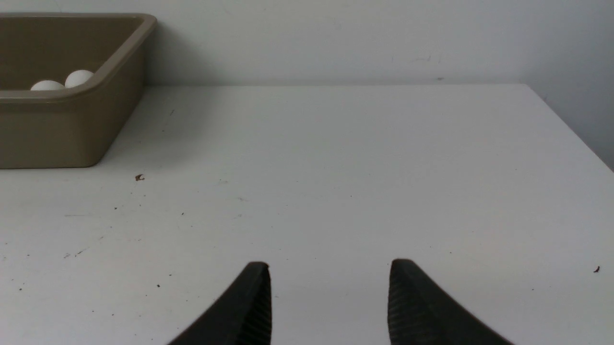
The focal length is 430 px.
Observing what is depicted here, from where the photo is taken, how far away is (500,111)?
0.529 m

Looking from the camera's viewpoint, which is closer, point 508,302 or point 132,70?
point 508,302

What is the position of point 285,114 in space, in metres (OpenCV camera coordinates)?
(-0.037, -0.079, 0.518)

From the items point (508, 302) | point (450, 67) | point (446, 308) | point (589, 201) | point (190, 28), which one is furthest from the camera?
point (450, 67)

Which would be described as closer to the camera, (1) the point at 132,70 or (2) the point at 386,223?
(2) the point at 386,223

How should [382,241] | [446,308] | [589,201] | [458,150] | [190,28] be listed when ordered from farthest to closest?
[190,28]
[458,150]
[589,201]
[382,241]
[446,308]

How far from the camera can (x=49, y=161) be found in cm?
41.5

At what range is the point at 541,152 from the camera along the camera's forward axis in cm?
45.7

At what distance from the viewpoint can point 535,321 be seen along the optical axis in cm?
29.0

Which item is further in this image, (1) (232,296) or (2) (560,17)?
(2) (560,17)

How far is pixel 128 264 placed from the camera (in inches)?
12.89

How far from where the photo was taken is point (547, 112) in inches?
20.81

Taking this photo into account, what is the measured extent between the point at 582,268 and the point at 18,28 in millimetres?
627

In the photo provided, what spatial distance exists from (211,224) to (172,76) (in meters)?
0.302

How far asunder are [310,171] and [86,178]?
0.694 feet

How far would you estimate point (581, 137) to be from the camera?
0.663 metres

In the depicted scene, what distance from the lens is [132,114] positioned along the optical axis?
20.26 inches

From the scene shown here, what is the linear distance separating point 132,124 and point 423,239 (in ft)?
1.137

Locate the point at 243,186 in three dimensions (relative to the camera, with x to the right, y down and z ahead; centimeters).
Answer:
(-6.8, 0.6, 40.5)

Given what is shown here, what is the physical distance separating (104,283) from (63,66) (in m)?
0.350

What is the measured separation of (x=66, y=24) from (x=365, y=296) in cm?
46.6

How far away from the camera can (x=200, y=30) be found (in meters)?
0.549

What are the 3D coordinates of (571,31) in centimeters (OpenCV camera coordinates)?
(32.8, -19.2, 56.2)
